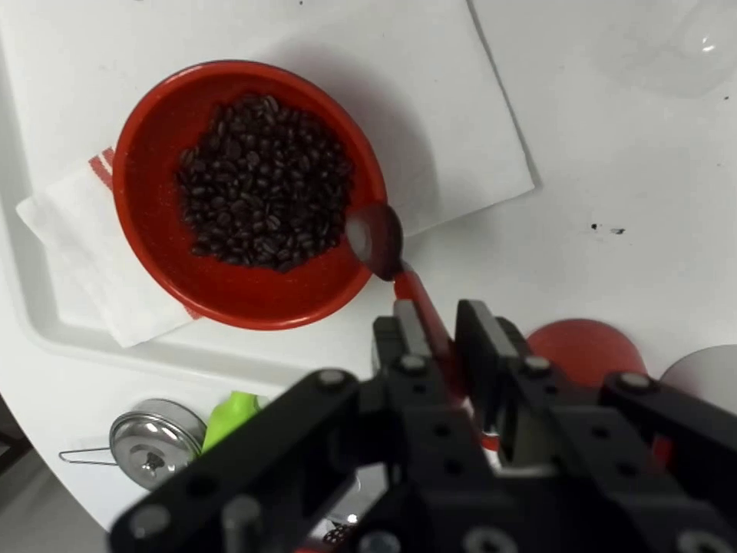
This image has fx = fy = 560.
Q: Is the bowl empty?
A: No, the bowl is not empty.
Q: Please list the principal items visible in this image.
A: Bowl, dark beans, spoon, gripper, white napkins, tray, metal strainer
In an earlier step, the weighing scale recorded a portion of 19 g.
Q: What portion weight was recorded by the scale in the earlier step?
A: 19 g
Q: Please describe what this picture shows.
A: A black robotic gripper holds a red-handled spoon at the edge of a red bowl containing dark beans, with white napkins, a tray and other kitchen items on a white surface.
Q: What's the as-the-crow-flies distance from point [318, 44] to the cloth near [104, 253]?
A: about 22.6 centimetres
